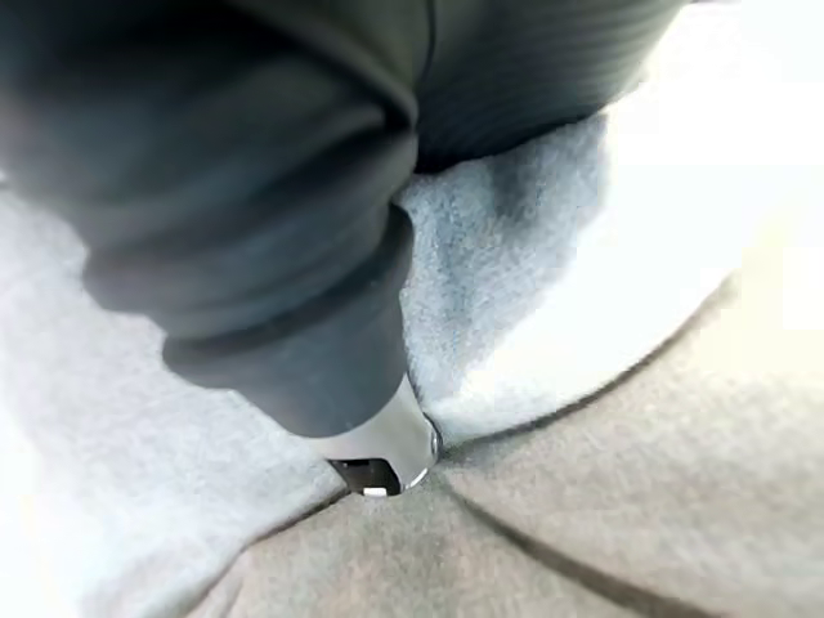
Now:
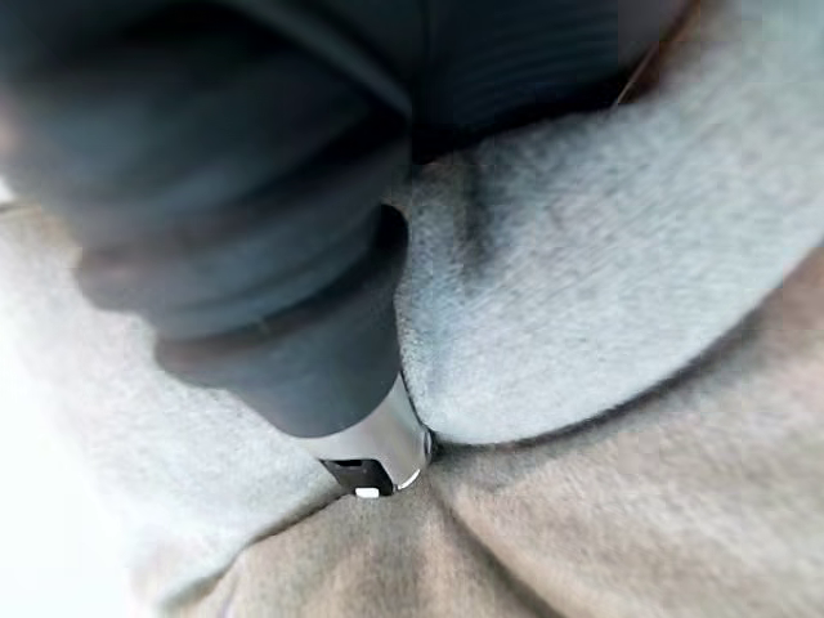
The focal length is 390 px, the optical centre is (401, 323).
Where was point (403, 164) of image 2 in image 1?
on the gripper
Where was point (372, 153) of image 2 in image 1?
on the gripper
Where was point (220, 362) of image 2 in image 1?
moved
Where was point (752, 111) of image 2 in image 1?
out of view
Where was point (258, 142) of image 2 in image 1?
on the gripper
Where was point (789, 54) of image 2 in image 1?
out of view
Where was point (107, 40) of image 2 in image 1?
on the gripper
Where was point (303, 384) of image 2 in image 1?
moved
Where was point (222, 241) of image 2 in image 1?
on the gripper
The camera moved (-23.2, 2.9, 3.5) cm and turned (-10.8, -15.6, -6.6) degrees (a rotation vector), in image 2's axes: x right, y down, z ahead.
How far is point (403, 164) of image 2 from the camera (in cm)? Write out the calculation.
Match in image 1: it moves with the camera, so can't triangulate
Depth by eye: about 7.7 cm
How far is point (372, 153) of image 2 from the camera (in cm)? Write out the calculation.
Match in image 1: it moves with the camera, so can't triangulate
Depth by eye: about 6.8 cm
